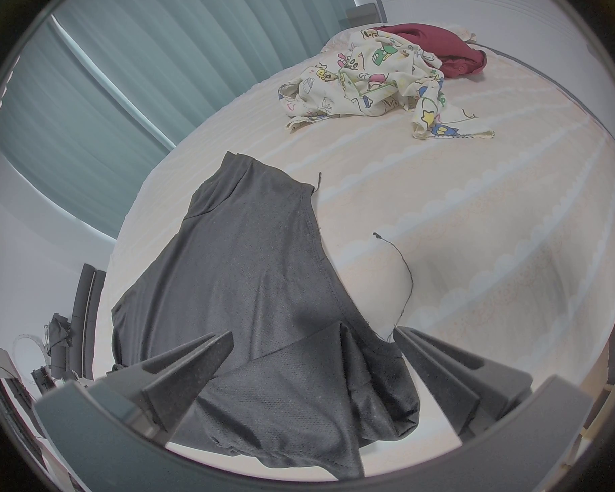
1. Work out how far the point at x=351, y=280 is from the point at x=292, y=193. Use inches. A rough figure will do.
Roughly 5 in in a straight line.
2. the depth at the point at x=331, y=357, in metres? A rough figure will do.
Depth: 0.11 m.
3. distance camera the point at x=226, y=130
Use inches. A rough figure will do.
Approximately 19 in.
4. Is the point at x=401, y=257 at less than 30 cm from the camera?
Yes
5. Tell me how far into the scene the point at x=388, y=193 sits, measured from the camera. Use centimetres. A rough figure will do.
It's about 16 cm away.
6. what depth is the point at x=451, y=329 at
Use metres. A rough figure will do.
It's 0.10 m away.
